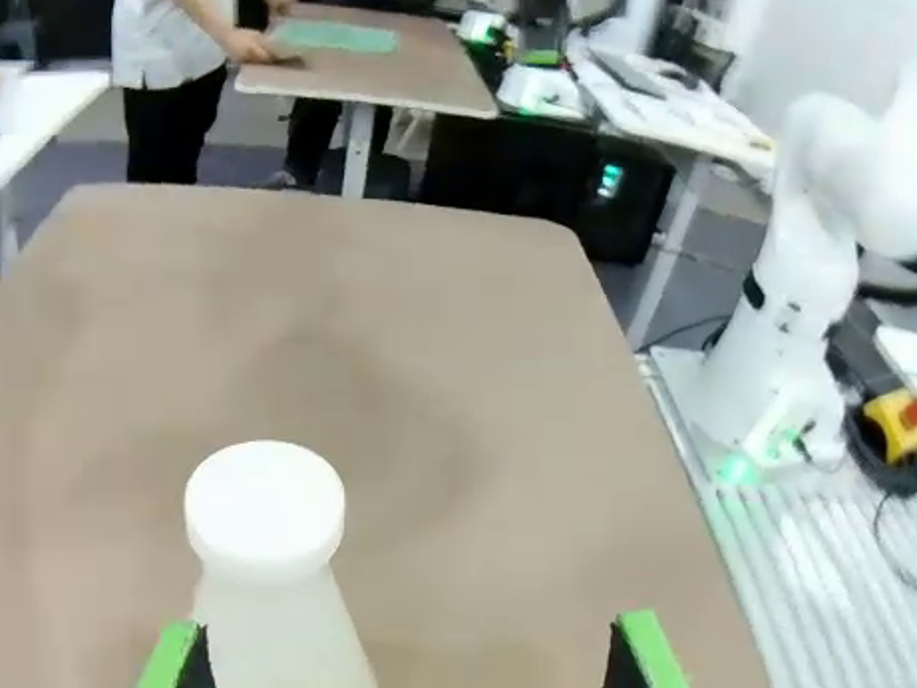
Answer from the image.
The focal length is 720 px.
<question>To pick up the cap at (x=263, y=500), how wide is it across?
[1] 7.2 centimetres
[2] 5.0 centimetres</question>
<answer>[2]</answer>
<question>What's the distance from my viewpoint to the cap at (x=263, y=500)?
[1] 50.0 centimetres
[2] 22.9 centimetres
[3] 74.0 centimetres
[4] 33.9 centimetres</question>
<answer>[2]</answer>
